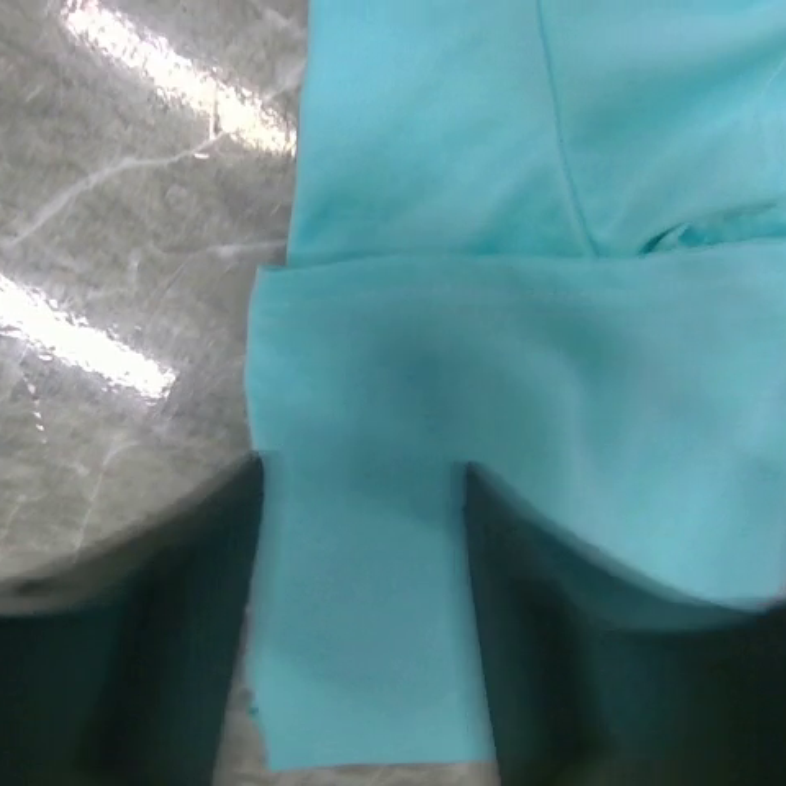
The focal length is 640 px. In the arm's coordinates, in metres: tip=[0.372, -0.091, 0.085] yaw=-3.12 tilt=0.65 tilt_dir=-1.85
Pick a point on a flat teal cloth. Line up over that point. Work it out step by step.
Flat teal cloth: at (554, 246)
Spot straight below the gripper: (330, 405)
Offset right in the image ~ 0.072 m
Offset up in the image ~ 0.049 m
Image right, in the arm's axes = (cos(yaw), sin(yaw)) = (cos(-3.12), sin(-3.12)) = (-1.000, -0.022)
Image up, in the arm's axes = (-sin(yaw), cos(yaw)) = (0.022, -1.000)
Move = offset right * image right + offset up * image up = 0.072 * (-1.000, -0.022) + 0.049 * (0.022, -1.000) = (-0.071, -0.051) m
New position = tip + move = (0.372, -0.091) + (-0.071, -0.051) = (0.301, -0.142) m
Distance to move = sqrt((-0.071)**2 + (-0.051)**2) = 0.087 m
Already lined up (within 0.02 m)? 0.087 >= 0.02, so no
